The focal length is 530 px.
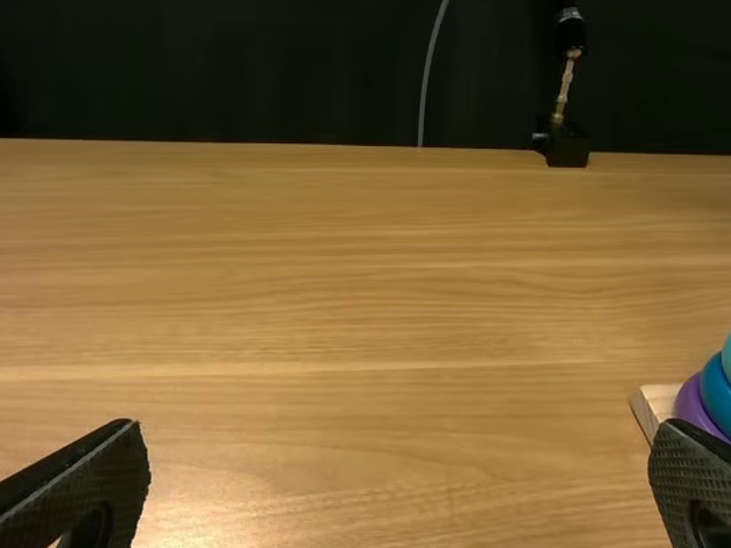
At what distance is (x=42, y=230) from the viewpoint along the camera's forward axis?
43.2 centimetres

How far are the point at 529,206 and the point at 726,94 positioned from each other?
1.379 ft

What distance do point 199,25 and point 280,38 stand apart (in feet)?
0.294

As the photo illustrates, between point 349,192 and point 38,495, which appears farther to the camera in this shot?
point 349,192

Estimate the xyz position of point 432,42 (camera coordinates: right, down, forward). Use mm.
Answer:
(79, -273, 617)

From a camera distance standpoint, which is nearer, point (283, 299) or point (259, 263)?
point (283, 299)

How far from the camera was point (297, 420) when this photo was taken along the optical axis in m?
0.284

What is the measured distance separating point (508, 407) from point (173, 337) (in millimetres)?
206

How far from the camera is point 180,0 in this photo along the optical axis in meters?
0.580

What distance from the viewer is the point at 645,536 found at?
0.763ft

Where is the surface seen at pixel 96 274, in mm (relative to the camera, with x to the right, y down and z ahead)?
(-192, 0, 386)

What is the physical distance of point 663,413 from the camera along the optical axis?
268 mm

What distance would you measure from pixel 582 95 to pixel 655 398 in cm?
52.6

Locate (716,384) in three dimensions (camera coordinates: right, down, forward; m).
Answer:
(0.161, 0.051, 0.234)

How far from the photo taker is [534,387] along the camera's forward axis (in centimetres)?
30.7

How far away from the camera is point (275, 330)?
1.122 ft

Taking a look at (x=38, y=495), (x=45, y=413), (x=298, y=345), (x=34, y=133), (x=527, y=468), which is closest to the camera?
(x=38, y=495)

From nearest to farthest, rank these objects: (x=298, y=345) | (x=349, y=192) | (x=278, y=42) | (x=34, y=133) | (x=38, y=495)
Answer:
(x=38, y=495) → (x=298, y=345) → (x=349, y=192) → (x=278, y=42) → (x=34, y=133)

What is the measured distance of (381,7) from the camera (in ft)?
1.954

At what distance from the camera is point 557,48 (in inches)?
22.23

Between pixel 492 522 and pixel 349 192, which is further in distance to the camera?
pixel 349 192

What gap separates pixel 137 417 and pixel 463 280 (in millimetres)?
234

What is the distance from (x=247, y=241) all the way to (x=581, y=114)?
1.664ft
